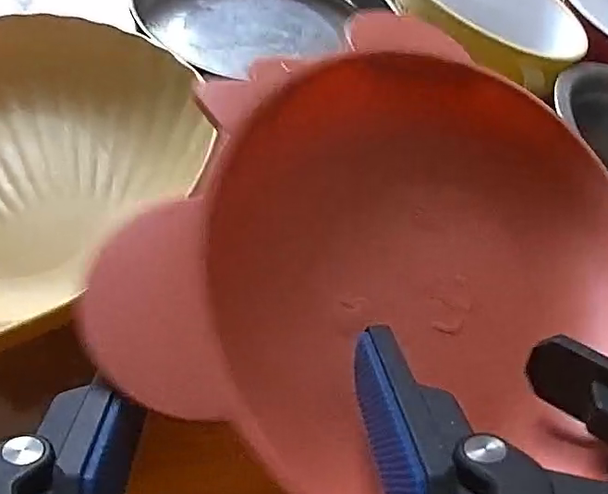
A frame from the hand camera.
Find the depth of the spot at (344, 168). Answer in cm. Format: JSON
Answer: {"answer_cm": 15.7}
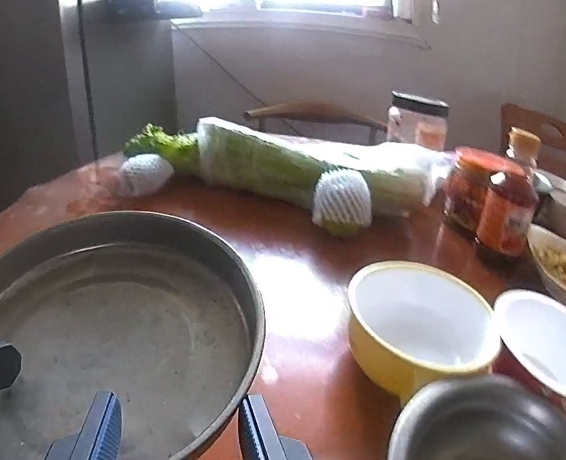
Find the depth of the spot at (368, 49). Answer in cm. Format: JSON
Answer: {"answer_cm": 131.5}
